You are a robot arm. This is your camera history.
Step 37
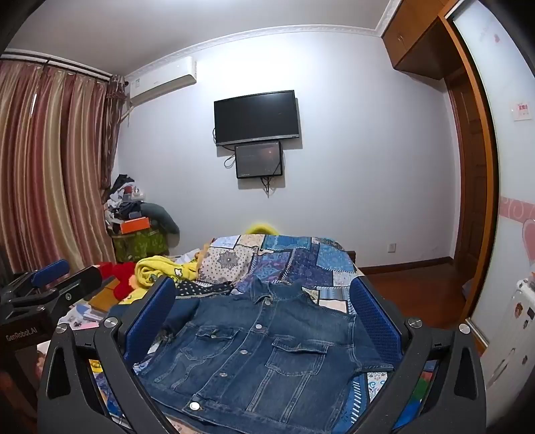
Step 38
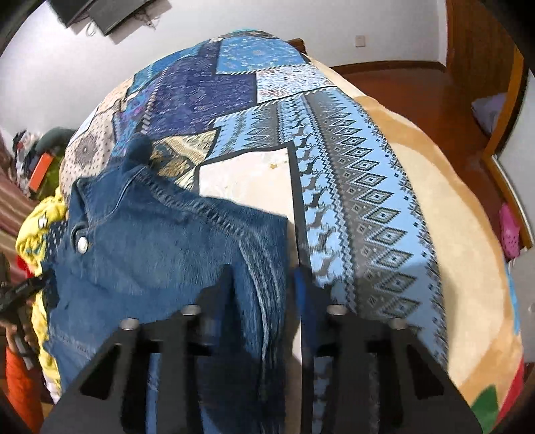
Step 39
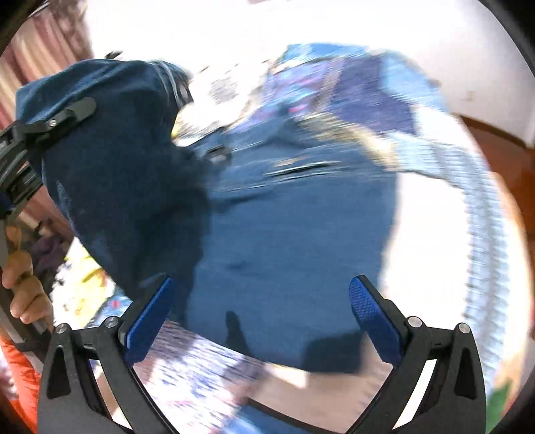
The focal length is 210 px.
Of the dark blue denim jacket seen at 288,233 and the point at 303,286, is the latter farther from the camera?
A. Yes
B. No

B

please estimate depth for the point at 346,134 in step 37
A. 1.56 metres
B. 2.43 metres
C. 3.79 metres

A

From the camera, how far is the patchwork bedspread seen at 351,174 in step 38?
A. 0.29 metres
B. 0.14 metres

B

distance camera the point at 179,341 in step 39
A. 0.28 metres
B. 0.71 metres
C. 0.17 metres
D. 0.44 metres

C

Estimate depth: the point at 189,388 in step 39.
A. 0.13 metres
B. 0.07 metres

A

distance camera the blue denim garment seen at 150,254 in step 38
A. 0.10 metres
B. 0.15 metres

B

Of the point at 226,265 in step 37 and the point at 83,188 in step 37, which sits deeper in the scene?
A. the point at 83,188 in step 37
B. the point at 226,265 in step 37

A

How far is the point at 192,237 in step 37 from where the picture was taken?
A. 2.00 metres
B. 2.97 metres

A

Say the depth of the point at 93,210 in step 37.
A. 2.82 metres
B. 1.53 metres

B

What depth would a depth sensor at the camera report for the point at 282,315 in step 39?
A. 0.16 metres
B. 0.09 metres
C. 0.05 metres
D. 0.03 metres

A

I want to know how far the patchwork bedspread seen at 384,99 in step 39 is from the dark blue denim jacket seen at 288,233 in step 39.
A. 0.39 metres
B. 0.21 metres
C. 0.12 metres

A

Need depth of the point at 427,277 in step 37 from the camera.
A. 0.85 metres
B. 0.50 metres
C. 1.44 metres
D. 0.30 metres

C

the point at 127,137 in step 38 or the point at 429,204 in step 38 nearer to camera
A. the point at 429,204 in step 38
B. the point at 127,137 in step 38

A

